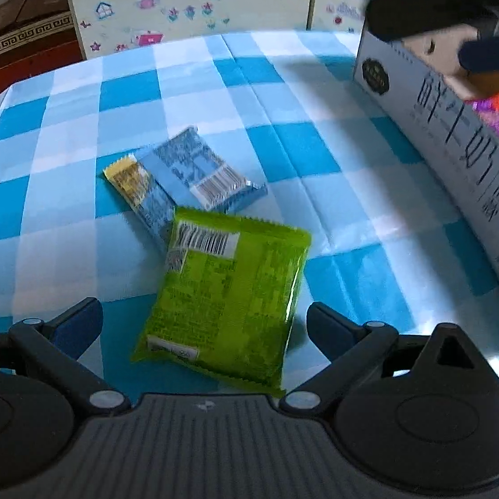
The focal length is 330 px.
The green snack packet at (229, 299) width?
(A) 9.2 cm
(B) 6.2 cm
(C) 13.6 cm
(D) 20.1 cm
B
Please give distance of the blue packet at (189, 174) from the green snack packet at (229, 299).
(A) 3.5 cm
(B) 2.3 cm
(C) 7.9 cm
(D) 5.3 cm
C
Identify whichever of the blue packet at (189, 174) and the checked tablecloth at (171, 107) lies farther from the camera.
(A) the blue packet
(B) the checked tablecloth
B
